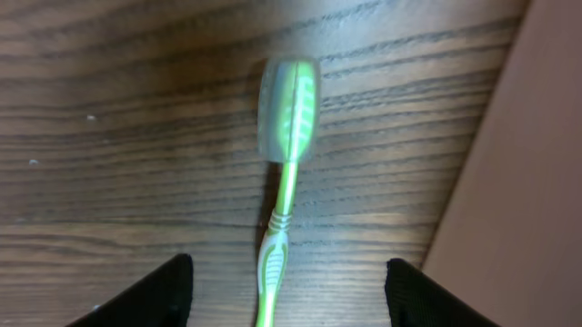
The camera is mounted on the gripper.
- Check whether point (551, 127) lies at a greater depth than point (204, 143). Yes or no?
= No
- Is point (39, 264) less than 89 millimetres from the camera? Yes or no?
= No
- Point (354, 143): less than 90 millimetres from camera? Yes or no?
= No
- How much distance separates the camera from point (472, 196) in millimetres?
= 121
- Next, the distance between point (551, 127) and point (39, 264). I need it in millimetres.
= 211
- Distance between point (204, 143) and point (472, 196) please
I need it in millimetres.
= 112
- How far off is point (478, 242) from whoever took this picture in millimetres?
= 114
